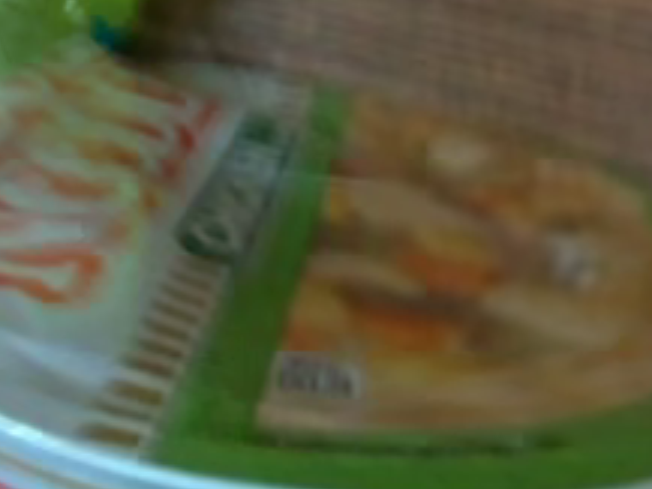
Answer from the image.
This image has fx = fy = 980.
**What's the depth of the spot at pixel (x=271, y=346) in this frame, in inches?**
3.0

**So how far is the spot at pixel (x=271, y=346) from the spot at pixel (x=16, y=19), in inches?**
2.7

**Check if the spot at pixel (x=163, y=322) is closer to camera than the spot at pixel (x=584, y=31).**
Yep

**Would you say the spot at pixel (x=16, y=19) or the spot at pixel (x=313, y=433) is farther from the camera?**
spot at pixel (x=16, y=19)

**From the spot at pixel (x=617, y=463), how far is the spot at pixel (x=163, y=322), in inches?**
1.4

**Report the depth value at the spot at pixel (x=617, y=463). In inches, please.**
2.9

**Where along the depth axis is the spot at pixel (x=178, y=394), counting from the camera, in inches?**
2.7

